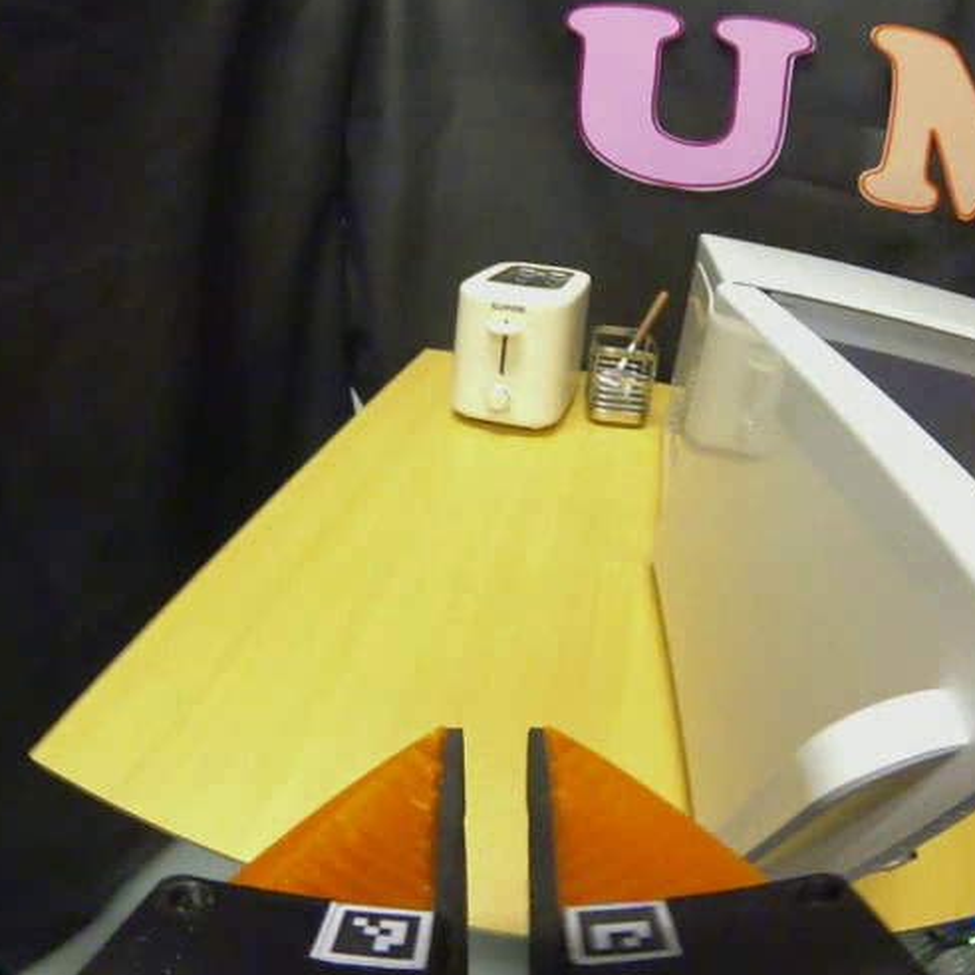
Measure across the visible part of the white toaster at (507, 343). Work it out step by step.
Real span ≈ 13.4 cm
Opposite edges: (455, 337), (583, 353)
Span in pixels = √((583 − 455)² + (353 − 337)²) = 129 px
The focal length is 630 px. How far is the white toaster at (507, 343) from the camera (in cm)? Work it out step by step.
Depth = focal length × real span ÷ span in pixels = 630 × 13.4 ÷ 129 = 65.4 cm
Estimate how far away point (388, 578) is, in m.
0.446
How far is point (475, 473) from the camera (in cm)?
59.0
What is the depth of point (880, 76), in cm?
52.6
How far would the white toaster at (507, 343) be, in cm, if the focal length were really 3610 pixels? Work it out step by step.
Depth = focal length × real span ÷ span in pixels = 3610 × 13.4 ÷ 129 = 375.0 cm
